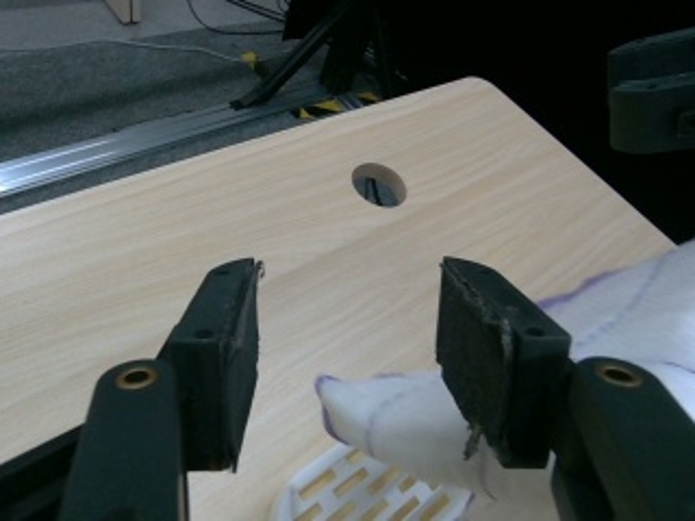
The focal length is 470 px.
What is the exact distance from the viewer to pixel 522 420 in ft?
0.240

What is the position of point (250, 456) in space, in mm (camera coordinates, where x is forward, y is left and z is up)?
(246, 52, -104)

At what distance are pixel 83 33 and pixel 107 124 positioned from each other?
14.51 inches

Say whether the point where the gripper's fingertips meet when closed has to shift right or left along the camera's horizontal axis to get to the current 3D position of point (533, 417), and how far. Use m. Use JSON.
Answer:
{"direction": "right", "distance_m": 0.027}

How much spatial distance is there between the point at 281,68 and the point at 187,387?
134.5 cm

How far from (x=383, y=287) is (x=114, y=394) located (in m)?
0.282

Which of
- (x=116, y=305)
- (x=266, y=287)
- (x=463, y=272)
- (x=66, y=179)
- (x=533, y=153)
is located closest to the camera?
(x=463, y=272)

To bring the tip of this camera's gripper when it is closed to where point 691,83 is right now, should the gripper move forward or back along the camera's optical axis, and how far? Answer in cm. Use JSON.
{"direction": "forward", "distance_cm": 5.5}

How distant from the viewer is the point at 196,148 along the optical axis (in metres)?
1.172

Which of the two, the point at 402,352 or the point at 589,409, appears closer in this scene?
the point at 589,409

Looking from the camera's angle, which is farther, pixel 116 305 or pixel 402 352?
pixel 402 352

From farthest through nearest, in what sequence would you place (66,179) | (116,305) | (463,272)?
(66,179) → (116,305) → (463,272)

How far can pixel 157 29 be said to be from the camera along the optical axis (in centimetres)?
137.8

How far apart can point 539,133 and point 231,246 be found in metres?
0.378

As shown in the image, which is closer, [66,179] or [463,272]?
[463,272]

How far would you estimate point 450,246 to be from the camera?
1.264 feet

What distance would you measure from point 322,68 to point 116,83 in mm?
615

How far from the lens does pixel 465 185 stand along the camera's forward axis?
435mm

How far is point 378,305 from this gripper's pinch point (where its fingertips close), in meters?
0.217

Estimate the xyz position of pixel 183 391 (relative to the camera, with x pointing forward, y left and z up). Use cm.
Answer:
(7.1, 2.5, -2.0)

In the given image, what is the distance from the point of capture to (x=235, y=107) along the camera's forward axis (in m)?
1.284

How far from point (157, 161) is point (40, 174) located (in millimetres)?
254

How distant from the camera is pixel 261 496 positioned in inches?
9.36

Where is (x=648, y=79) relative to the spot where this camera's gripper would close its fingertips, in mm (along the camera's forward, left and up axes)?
(82, -118, 80)

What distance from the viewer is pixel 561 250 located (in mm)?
427

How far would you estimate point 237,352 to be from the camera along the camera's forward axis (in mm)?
78

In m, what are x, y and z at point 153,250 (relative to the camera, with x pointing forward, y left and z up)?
(0.294, 0.125, 0.006)
